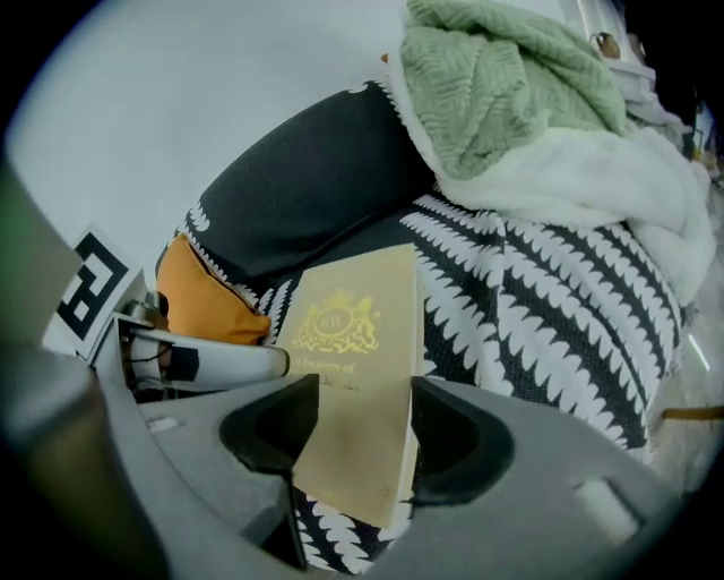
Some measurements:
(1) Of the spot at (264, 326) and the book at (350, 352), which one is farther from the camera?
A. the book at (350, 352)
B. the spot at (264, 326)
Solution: B
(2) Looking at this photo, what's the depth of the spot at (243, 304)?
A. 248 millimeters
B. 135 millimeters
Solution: A
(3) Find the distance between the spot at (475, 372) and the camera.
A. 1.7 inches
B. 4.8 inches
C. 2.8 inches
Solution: B
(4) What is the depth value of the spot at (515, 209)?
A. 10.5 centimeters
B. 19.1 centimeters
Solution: B
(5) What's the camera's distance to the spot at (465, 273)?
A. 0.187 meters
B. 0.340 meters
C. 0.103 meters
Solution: A
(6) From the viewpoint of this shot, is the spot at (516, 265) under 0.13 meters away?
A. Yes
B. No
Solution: B
